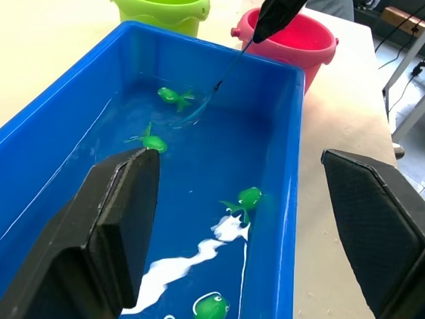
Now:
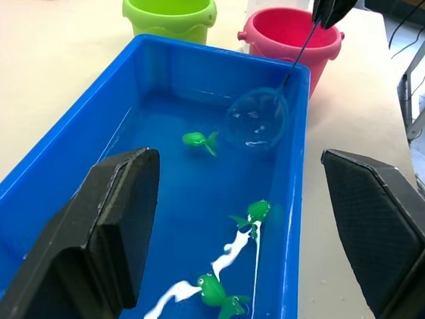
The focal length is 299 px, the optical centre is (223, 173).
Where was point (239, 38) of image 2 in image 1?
[233, 34]
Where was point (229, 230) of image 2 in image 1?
moved
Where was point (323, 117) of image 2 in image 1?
[312, 122]
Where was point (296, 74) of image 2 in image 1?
[290, 75]
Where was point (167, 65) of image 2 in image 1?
[154, 56]
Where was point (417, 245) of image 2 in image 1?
on the gripper
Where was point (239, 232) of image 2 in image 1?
moved
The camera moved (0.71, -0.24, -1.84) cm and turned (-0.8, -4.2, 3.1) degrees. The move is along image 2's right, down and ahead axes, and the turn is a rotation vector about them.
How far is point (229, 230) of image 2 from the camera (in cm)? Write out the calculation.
Match in image 1: it moved, so can't triangulate
Estimated depth ~ 23.5 cm
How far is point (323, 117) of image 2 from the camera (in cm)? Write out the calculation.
Match in image 1: (312, 122)
Lens distortion: small
Corrected for the turn = (312, 122) rotated by (0.8, 4.2, -3.1) degrees = (334, 111)
Disparity in x = 334 - 323 = 11 px
Pixels from centre = 334 - 223 = 111 px
Depth = (focal length * move right - pixels from centre * move ahead) / disparity = (299 * 0.71 - 111 * (-1.84)) / 11 = (212.29 - (-204.24)) / 11 = 416.53 / 11 = 37.9 cm
